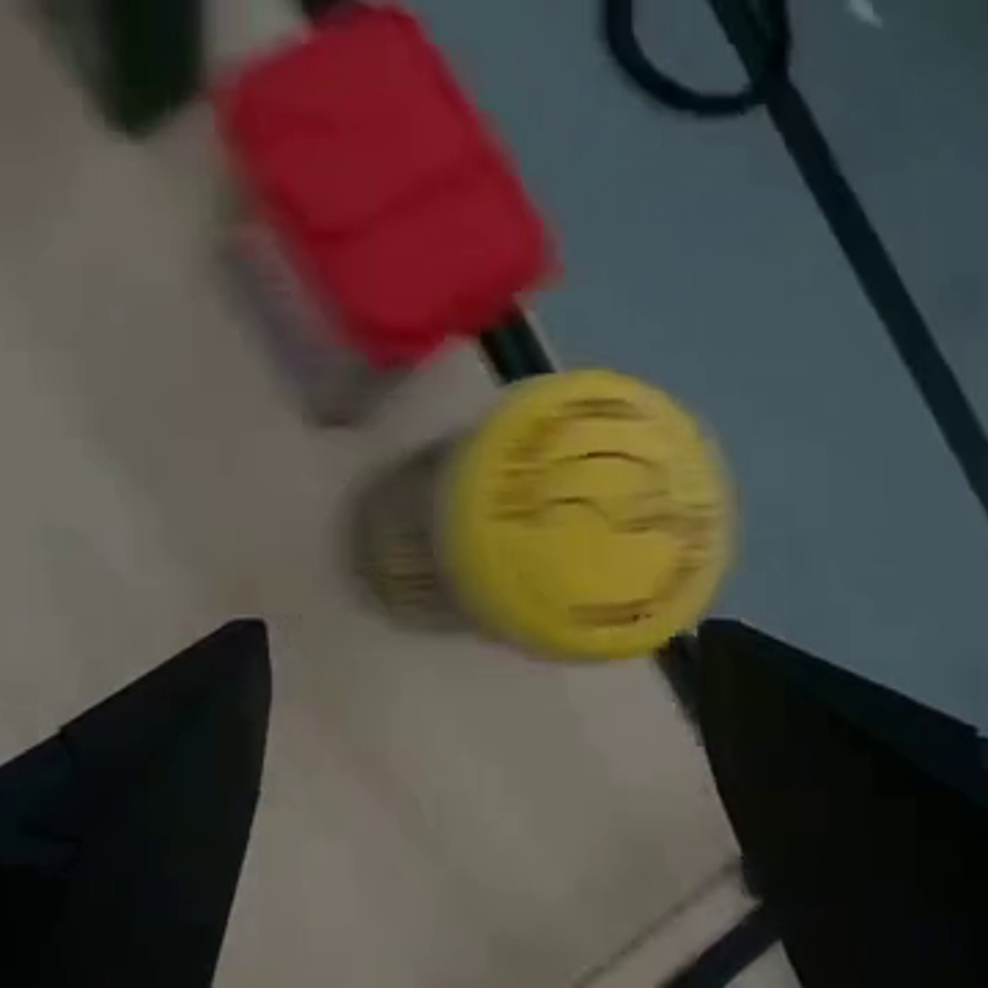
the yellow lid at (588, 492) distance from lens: 5.6 inches
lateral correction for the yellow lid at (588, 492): Right
